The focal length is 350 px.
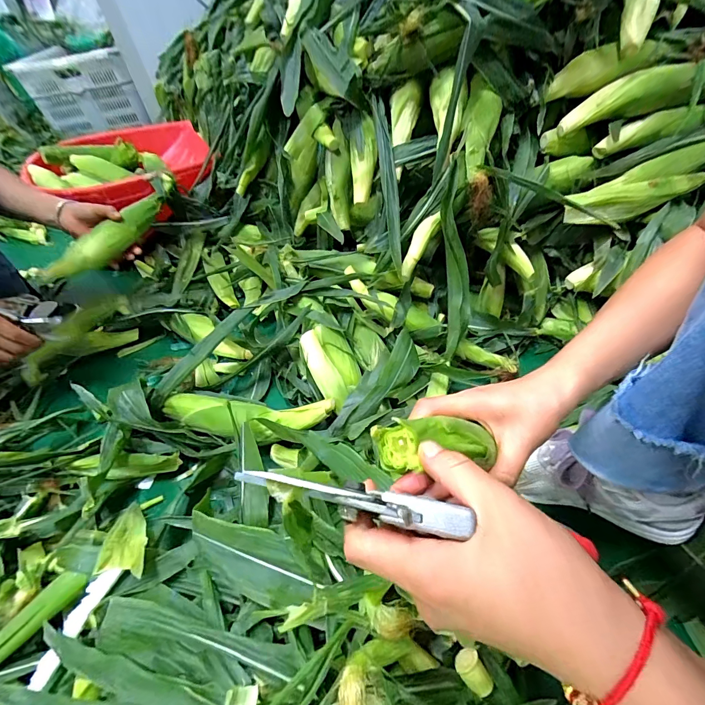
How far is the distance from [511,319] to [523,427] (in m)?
0.407

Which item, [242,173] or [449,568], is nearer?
[449,568]

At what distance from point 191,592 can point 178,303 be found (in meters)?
0.539

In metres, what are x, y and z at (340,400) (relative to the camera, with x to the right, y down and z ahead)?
(-0.018, 0.070, 0.519)

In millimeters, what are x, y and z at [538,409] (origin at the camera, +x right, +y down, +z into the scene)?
(144, 45, 275)

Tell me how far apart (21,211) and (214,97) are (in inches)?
20.61

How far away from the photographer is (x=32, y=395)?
656mm

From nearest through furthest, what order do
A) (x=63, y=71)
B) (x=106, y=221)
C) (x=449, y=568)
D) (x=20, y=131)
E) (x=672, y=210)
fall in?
(x=449, y=568), (x=672, y=210), (x=106, y=221), (x=63, y=71), (x=20, y=131)

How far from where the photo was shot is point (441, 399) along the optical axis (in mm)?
283

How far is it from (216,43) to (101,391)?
1041mm

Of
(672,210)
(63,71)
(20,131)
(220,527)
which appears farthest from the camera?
(20,131)

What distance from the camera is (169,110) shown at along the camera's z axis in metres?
1.136

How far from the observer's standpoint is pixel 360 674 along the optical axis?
0.269 metres

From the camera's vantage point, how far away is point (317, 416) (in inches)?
20.13

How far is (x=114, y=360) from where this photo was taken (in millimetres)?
729

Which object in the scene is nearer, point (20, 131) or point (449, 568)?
point (449, 568)

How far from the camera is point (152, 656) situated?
1.084 feet

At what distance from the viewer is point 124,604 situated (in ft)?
1.110

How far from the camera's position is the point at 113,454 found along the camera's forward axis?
20.29 inches

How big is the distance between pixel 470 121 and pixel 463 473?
540mm

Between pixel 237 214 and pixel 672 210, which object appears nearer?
pixel 672 210

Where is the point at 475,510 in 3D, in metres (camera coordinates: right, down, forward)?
(0.059, 0.076, 0.169)

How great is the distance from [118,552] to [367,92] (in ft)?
2.305
